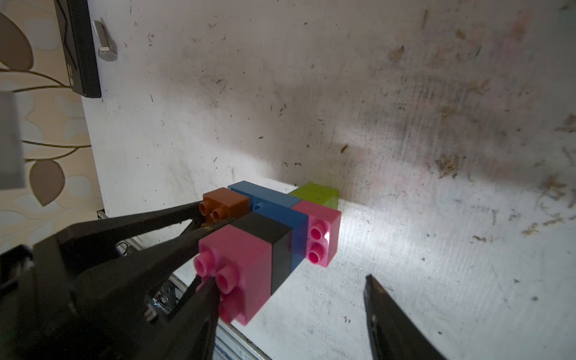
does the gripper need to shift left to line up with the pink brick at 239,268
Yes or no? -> yes
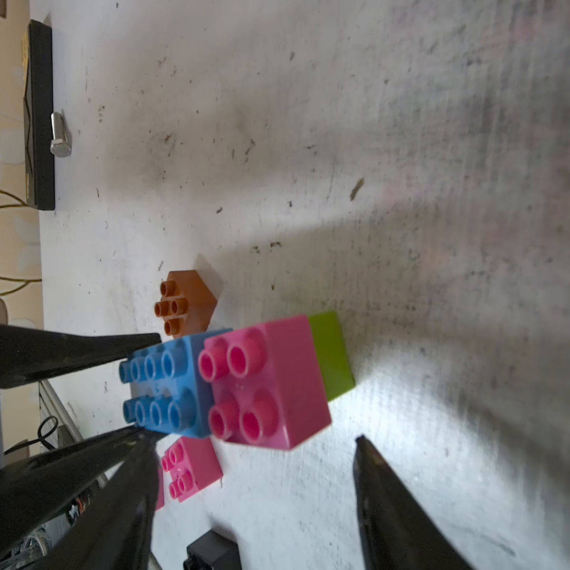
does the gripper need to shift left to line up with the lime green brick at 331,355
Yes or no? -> no
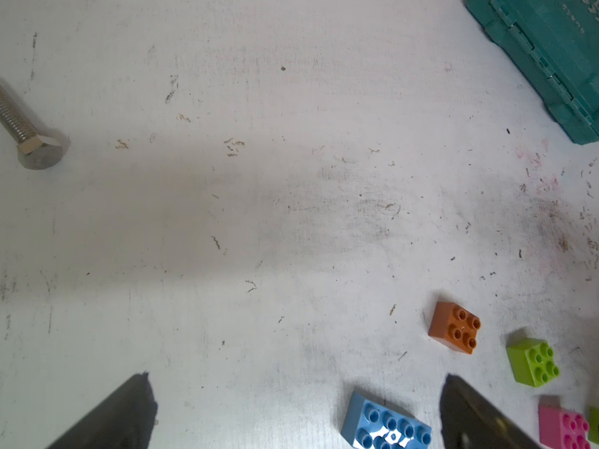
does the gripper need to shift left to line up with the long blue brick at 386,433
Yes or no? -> no
